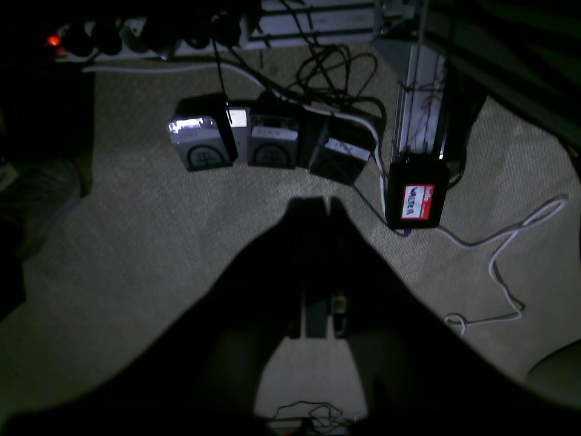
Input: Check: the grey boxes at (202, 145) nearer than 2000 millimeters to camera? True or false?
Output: true
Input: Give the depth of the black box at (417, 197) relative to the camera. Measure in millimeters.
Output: 591 millimeters.
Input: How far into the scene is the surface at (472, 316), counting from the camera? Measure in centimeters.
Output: Depth: 97.3 centimeters.
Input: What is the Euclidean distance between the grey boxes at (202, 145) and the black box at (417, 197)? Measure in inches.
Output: My estimate is 15.9 inches.
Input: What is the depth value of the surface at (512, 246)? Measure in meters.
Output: It's roughly 0.812 meters from the lens.
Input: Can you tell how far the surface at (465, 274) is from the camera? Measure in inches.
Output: 34.6 inches, roughly.
